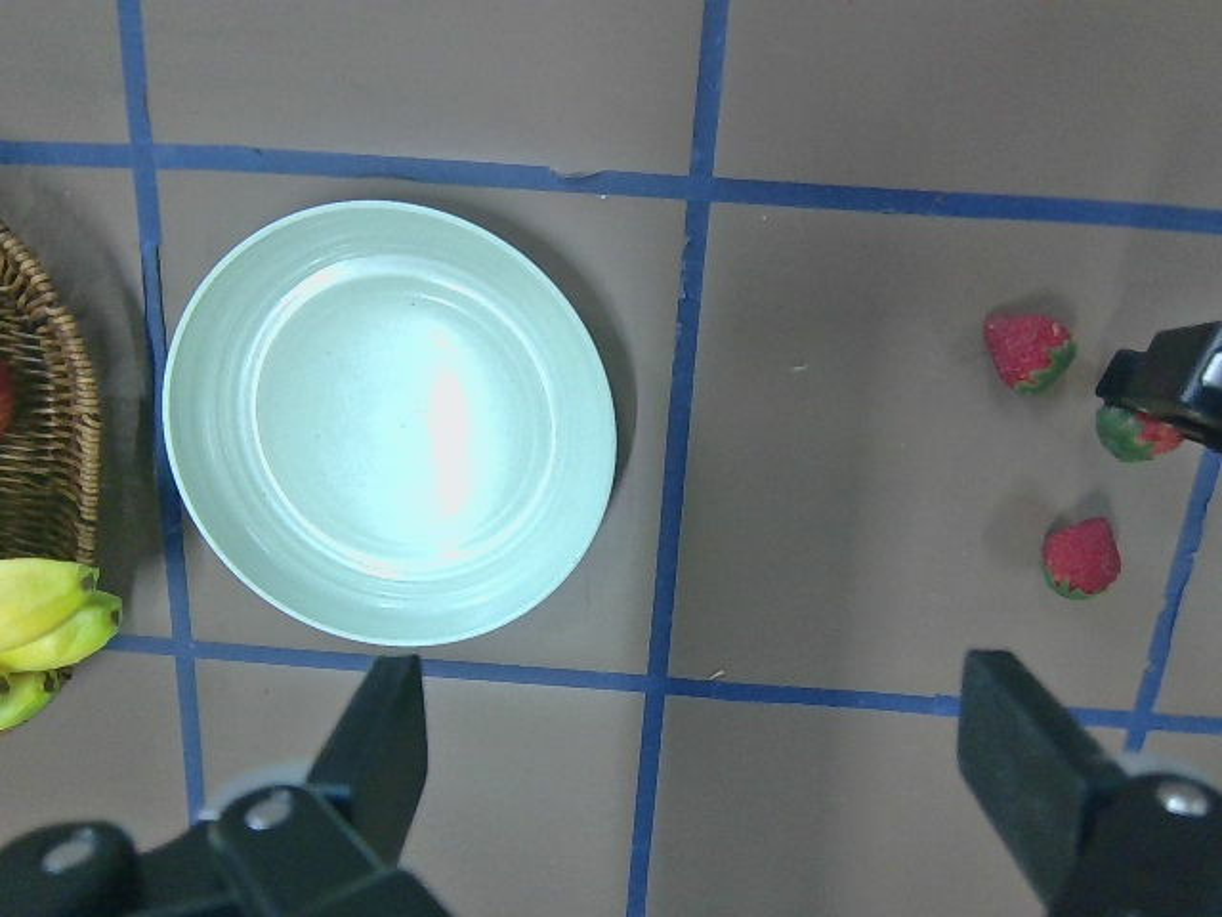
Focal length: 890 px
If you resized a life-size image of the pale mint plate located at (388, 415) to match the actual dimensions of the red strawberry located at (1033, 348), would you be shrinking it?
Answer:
Yes
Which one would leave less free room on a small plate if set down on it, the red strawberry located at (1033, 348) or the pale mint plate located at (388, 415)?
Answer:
The pale mint plate
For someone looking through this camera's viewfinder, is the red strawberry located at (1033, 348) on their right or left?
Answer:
Right
